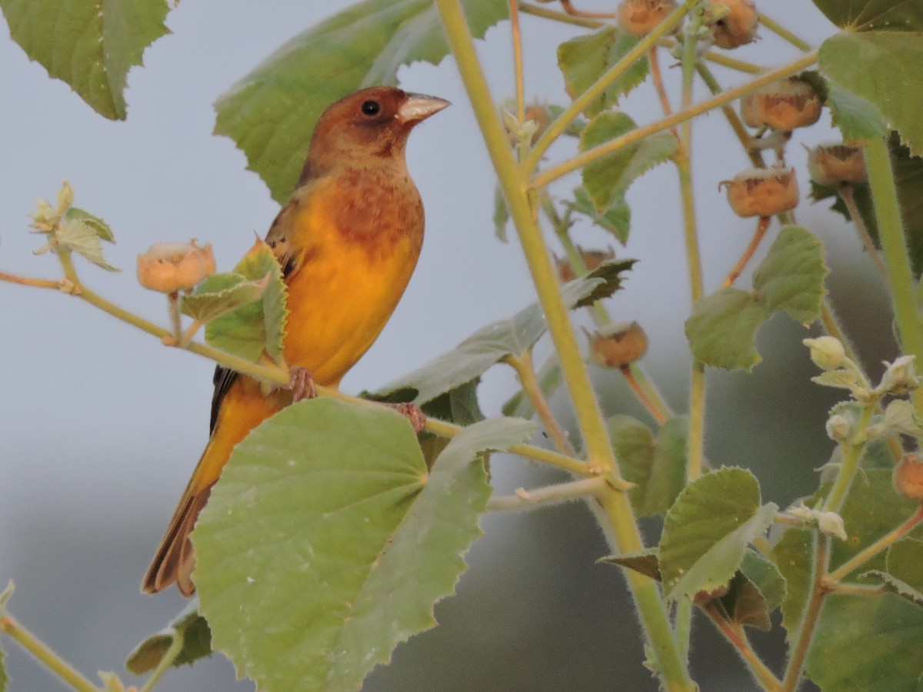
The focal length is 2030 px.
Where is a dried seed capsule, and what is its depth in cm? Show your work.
Position in the image: (781, 105)
Edges: (740, 110), (820, 101)
Span in the image = √((820 - 740)² + (110 - 101)²) = 81 px
Actual span ≈ 2.1 cm
Depth = focal length · actual span / span in the image = 2030 · 2.1 / 81 = 52.6 cm
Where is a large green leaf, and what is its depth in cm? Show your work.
Position in the image: (501, 338)
Edges: (375, 396), (632, 263)
Span in the image = √((632 - 375)² + (396 - 263)²) = 289 px
Actual span ≈ 7.9 cm
Depth = focal length · actual span / span in the image = 2030 · 7.9 / 289 = 55.5 cm
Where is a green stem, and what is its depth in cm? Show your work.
Position in the image: (693, 261)
Edges: (693, 18), (697, 475)
Span in the image = √((697 - 693)² + (475 - 18)²) = 457 px
Actual span ≈ 11.9 cm
Depth = focal length · actual span / span in the image = 2030 · 11.9 / 457 = 52.9 cm
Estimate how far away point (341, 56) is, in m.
0.640
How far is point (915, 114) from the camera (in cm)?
47.8
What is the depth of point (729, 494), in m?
0.459
